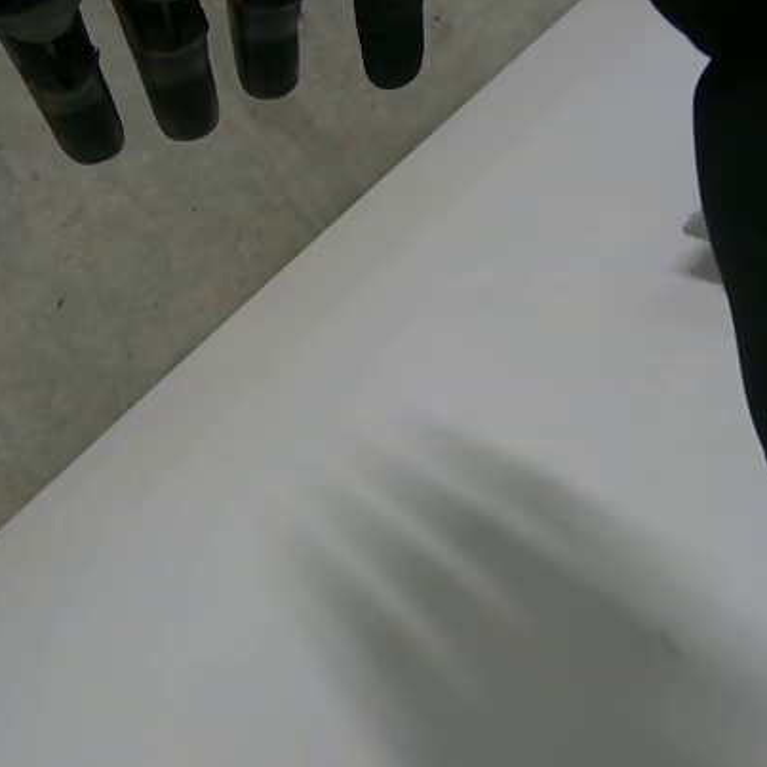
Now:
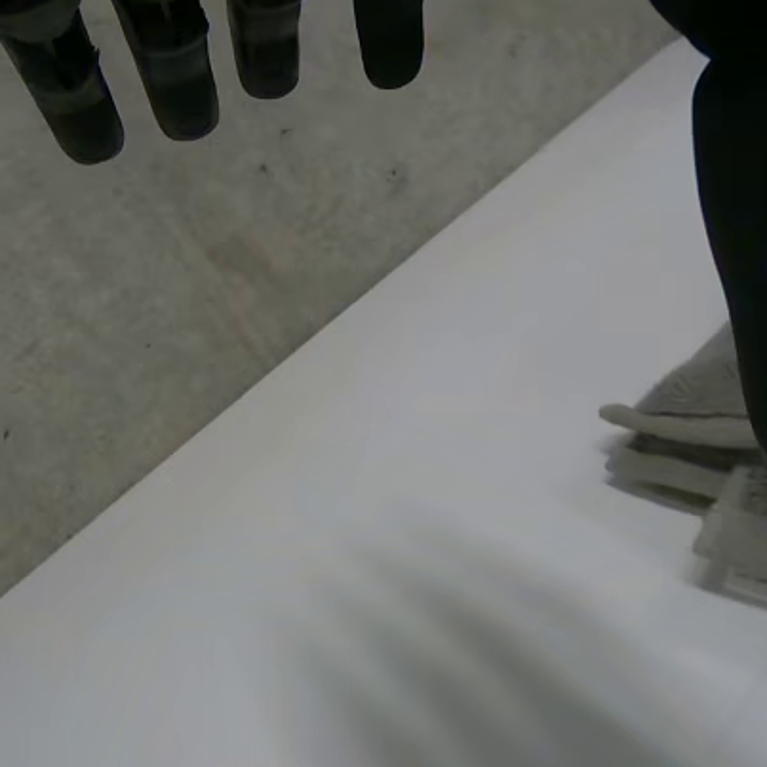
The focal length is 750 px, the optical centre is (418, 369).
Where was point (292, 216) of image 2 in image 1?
[333, 68]
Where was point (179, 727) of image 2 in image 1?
[278, 553]
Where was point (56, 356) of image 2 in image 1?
[102, 222]
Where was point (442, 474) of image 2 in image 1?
[526, 302]
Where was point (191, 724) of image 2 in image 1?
[289, 548]
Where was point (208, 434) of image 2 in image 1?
[261, 299]
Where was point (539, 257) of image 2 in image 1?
[604, 92]
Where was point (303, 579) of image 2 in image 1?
[388, 412]
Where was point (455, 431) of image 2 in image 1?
[534, 261]
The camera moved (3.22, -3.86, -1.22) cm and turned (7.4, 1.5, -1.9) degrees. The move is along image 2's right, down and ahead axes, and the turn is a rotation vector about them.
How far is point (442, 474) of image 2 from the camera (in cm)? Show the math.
Same point in image 1: (526, 302)
Lens distortion: small
With the camera's turn undone = (526, 302) rotated by (-7.4, -1.5, 1.9) degrees = (506, 402)
Shift in y = 402 - 474 = -72 px
Pixels from centre = 402 - 369 = 33 px
Depth = (focal length * move down - pixels from centre * move ahead) / shift = (750 * (-3.86) - 33 * (-1.22)) / (-72) = (-2895 - (-40.26)) / (-72) = -2854.74 / (-72) = 39.6 cm
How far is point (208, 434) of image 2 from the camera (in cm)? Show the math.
Same point in image 1: (261, 299)
Lens distortion: small
With the camera's turn undone = (261, 299) rotated by (-7.4, -1.5, 1.9) degrees = (242, 390)
Shift in y = 390 - 434 = -44 px
Pixels from centre = 390 - 369 = 21 px
Depth = (focal length * move down - pixels from centre * move ahead) / shift = (750 * (-3.86) - 21 * (-1.22)) / (-44) = (-2895 - (-25.62)) / (-44) = -2869.38 / (-44) = 65.2 cm
